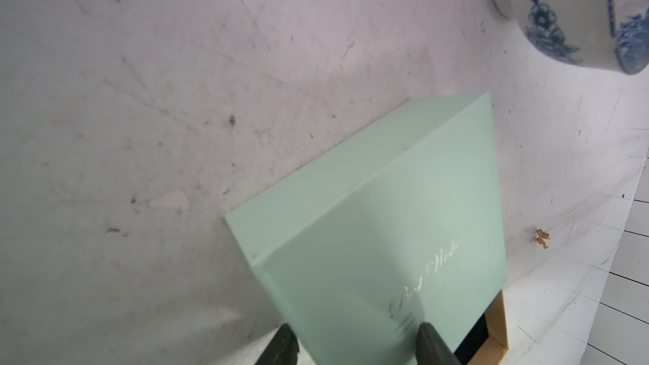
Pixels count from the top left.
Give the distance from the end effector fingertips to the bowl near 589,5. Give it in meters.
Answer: Approx. 0.138m.
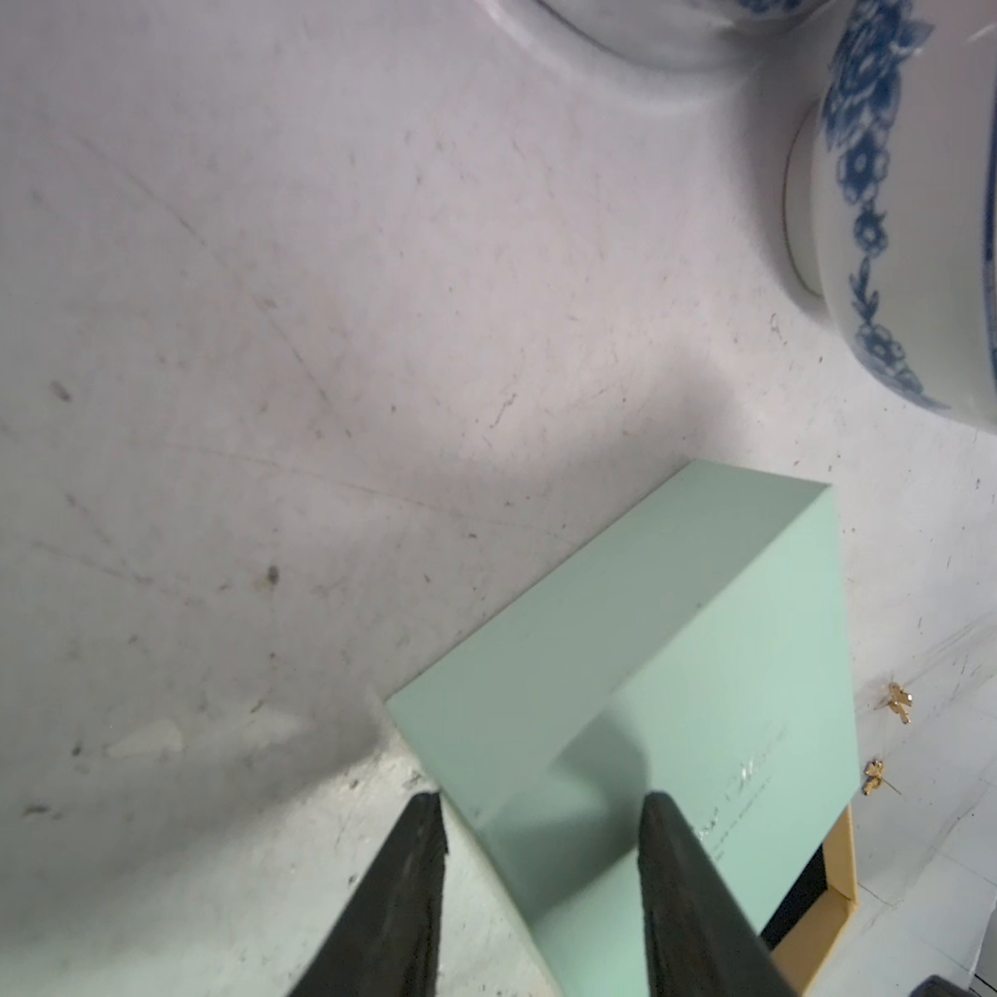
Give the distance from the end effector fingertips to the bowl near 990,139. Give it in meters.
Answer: Approx. 0.124m.
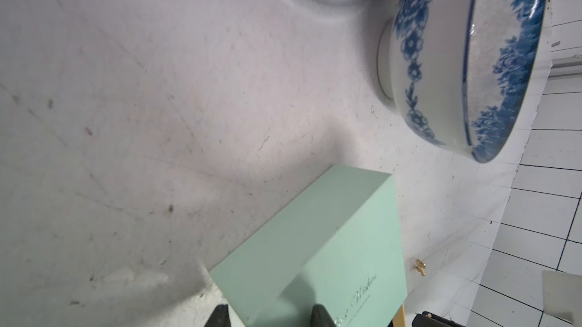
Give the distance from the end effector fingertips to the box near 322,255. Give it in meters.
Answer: Approx. 0.035m.
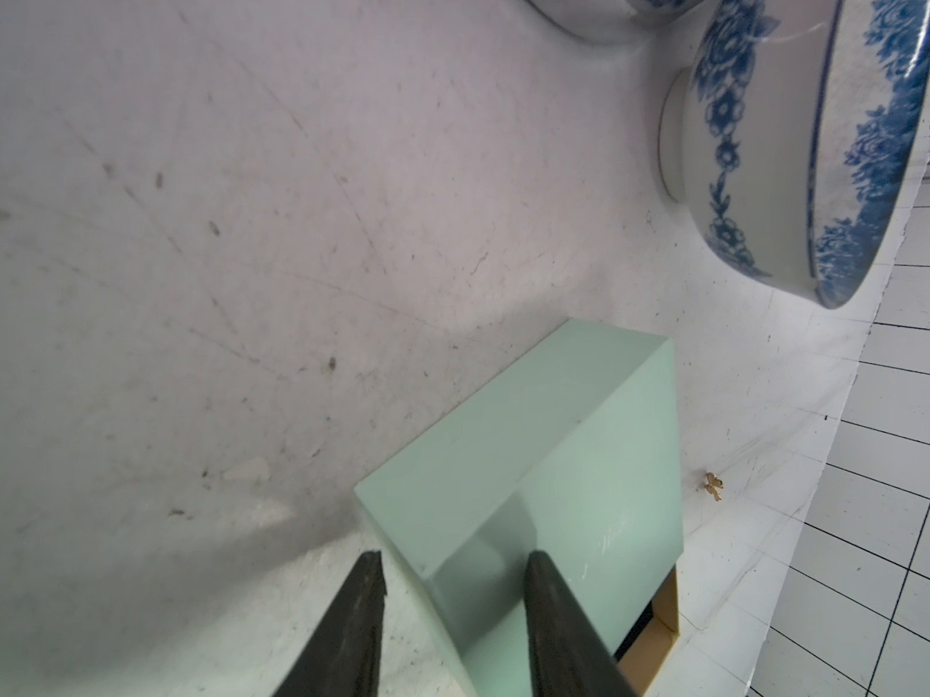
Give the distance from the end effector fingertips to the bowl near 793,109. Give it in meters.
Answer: Approx. 0.133m.
